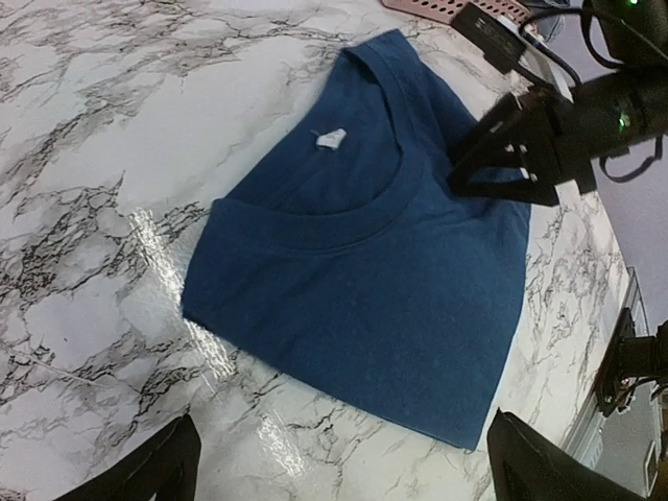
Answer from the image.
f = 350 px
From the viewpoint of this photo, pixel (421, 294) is 238 mm away.
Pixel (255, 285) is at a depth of 192 mm.
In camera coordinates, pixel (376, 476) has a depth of 205 mm.
